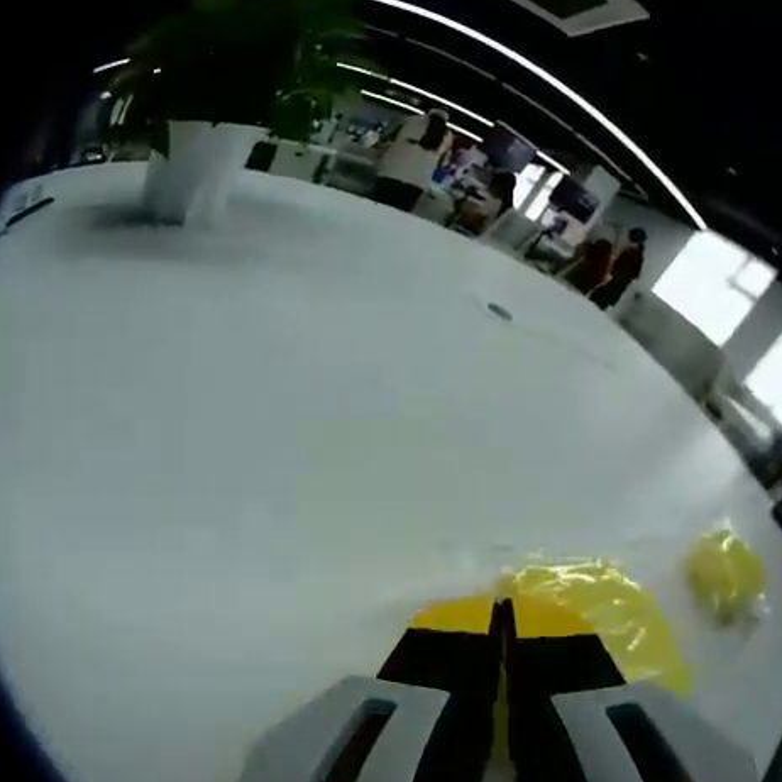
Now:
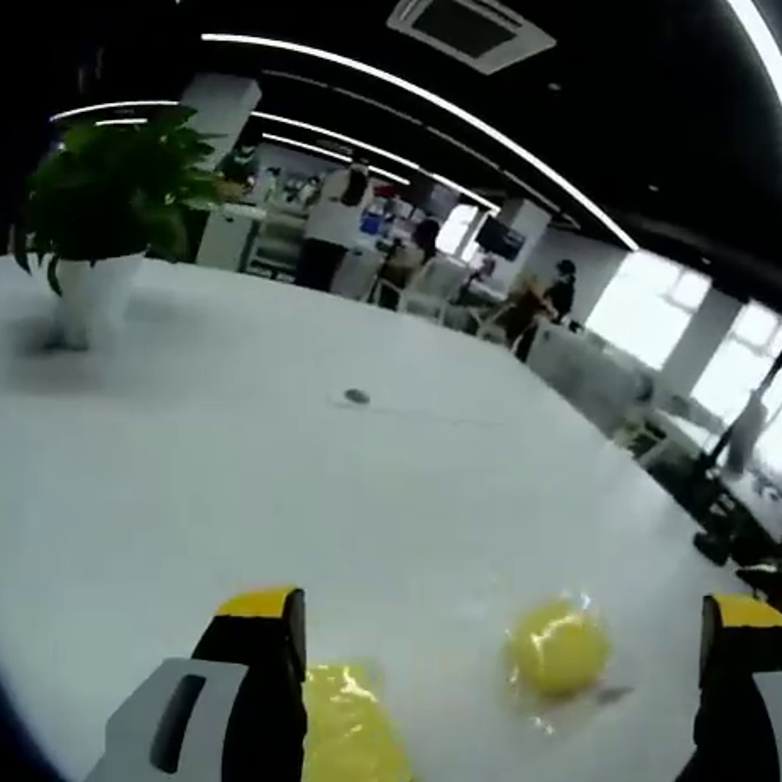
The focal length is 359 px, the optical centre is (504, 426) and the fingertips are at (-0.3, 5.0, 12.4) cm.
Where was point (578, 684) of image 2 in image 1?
[740, 606]
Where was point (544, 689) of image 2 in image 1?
[722, 606]
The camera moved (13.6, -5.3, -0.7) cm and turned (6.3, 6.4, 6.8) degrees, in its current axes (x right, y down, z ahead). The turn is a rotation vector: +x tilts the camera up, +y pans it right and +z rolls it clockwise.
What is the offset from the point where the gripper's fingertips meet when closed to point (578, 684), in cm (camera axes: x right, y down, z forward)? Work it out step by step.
In image 1: (740, 606)
Lens distortion: too large to triangulate
Depth ~ 22.3 cm
Right of the camera ~ 5.8 cm
Down from the camera ~ 20.1 cm
Offset = (right, down, depth) - fingertips = (5.8, 20.1, 22.3) - (-0.3, 5.0, 12.4) = (6.1, 15.1, 9.9) cm
Between the fingers? no
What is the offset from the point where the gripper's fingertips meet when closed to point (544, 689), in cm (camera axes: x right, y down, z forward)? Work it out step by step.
In image 1: (722, 606)
Lens distortion: too large to triangulate
Depth ~ 22.8 cm
Right of the camera ~ 3.2 cm
Down from the camera ~ 20.9 cm
Offset = (right, down, depth) - fingertips = (3.2, 20.9, 22.8) - (-0.3, 5.0, 12.4) = (3.5, 15.9, 10.4) cm
Between the fingers? no
